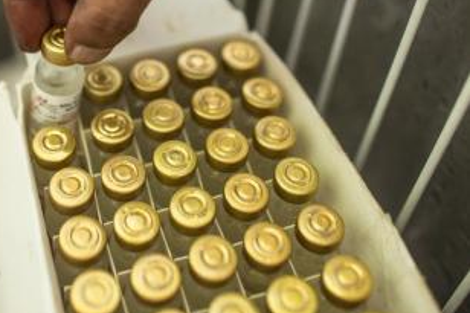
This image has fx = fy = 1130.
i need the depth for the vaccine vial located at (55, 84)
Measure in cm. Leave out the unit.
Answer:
34.7
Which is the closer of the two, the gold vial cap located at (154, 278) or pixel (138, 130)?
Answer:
gold vial cap located at (154, 278)
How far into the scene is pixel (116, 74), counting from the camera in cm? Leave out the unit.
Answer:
36.7
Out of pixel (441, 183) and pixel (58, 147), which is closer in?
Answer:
pixel (58, 147)
